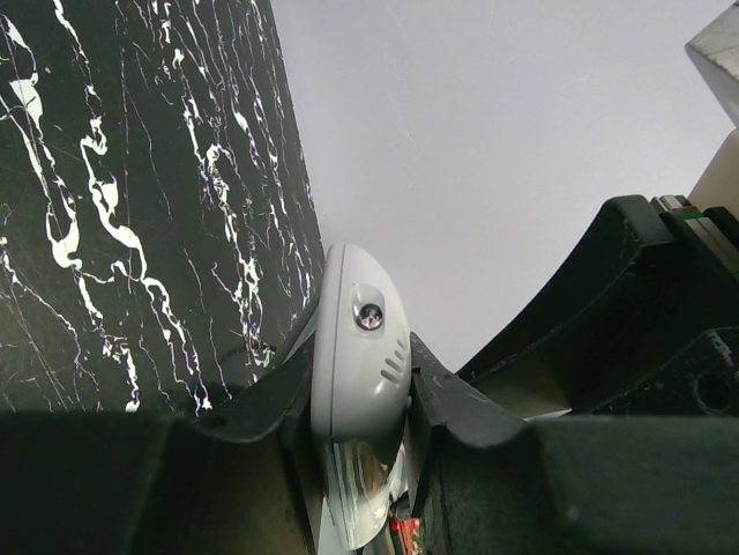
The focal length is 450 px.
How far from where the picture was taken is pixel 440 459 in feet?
0.220

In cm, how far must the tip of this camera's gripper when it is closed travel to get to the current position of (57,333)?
17.2

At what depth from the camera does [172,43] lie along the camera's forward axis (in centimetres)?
34.7

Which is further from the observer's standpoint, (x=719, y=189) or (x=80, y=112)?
(x=80, y=112)

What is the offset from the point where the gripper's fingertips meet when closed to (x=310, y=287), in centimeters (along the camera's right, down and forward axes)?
(-8.1, -1.2, 46.0)

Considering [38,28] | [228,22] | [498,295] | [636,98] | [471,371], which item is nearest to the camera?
[471,371]

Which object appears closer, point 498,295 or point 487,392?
point 487,392

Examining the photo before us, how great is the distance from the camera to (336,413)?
0.259 ft

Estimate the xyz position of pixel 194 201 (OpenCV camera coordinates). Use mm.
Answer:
(-140, -63, 355)

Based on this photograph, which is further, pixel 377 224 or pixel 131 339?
pixel 377 224

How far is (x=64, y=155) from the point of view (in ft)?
0.781

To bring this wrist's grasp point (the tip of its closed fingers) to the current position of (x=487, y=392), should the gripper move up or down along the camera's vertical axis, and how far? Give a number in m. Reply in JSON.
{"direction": "down", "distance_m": 0.021}

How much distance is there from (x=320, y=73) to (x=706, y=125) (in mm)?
538

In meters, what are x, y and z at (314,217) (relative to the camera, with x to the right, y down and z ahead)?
(-0.082, -0.093, 0.656)

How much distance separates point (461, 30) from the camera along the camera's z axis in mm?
607

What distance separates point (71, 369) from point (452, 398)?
221mm

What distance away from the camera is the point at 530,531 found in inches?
1.53

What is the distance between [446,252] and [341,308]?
0.650 meters

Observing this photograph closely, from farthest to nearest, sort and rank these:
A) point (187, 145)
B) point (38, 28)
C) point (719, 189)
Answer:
point (187, 145) > point (38, 28) > point (719, 189)

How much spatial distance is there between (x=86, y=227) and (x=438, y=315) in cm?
59.1

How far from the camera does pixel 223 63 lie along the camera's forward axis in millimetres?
425

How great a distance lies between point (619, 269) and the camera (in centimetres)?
12.3

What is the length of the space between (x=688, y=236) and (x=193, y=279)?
0.315m

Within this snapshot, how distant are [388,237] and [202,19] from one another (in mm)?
409

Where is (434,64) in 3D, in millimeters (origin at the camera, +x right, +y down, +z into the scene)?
(89, -304, 625)

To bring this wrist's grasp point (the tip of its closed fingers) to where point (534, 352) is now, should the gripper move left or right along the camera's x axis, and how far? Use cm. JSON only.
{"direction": "right", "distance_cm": 5.5}

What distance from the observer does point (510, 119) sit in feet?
2.093
